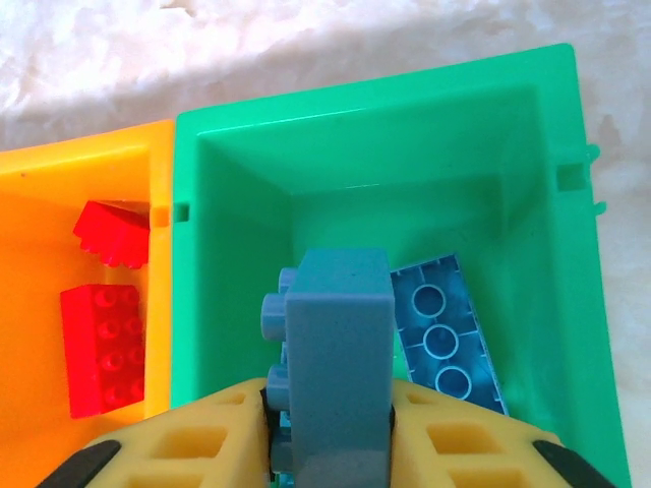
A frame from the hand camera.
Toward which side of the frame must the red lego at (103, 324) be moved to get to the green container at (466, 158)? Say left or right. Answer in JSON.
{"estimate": "right"}

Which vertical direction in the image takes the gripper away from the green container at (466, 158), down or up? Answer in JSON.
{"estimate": "down"}

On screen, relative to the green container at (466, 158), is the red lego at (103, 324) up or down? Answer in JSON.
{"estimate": "down"}

